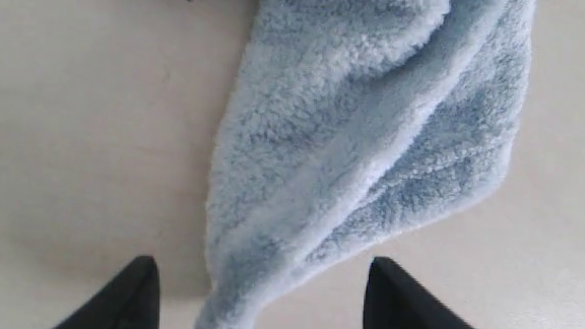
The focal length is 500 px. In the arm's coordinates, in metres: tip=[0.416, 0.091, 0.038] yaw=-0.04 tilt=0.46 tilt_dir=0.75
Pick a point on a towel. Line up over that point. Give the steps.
Towel: at (370, 20)
Where the gripper would land: (220, 254)
Gap right in the image ≈ 0.035 m
Gap up in the image ≈ 0.070 m
Image right, in the arm's axes = (cos(yaw), sin(yaw)) = (cos(-0.04), sin(-0.04)) = (0.999, -0.040)
Image up, in the arm's axes = (-sin(yaw), cos(yaw)) = (0.040, 0.999)
Move = gap right * image right + gap up * image up = 0.035 * (0.999, -0.040) + 0.070 * (0.040, 0.999) = (0.038, 0.069) m
Goal = tip + move = (0.416, 0.091) + (0.038, 0.069) = (0.454, 0.160) m
Distance to move = sqrt(0.038^2 + 0.069^2) = 0.079 m
Lined up before the move (within 0.02 m)? 0.079 >= 0.02, so no
